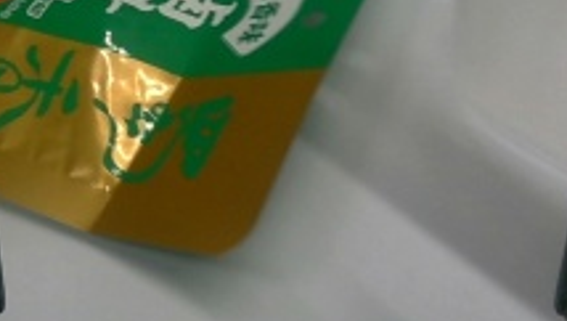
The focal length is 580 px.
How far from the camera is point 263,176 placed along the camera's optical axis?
14.1 centimetres

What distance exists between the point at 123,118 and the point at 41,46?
4.5 cm

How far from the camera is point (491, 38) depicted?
0.177 metres

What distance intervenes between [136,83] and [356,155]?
7.2 centimetres

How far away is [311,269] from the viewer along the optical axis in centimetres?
15.1

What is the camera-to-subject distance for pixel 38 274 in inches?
6.05

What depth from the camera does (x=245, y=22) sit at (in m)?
0.189

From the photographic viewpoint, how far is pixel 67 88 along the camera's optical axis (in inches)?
7.05

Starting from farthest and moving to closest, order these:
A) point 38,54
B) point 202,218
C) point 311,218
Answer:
point 38,54 → point 311,218 → point 202,218

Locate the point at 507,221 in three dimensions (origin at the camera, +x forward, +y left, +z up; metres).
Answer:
(0.156, -0.058, -0.016)

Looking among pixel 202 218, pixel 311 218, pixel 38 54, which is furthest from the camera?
pixel 38 54

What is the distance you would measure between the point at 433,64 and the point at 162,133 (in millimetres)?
90

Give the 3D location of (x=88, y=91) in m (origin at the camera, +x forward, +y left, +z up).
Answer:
(0.178, 0.062, 0.022)

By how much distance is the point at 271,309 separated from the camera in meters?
0.145

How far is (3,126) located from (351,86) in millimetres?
112

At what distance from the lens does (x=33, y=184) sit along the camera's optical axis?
6.49 inches

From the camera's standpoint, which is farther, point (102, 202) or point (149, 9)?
point (149, 9)

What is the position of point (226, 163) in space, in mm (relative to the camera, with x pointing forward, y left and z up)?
(150, 15, -1)

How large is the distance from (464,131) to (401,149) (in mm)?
20

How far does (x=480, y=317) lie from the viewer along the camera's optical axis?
142 millimetres

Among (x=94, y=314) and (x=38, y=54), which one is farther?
(x=38, y=54)

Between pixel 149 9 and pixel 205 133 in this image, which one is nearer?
pixel 205 133

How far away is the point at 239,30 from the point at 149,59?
3.1 cm
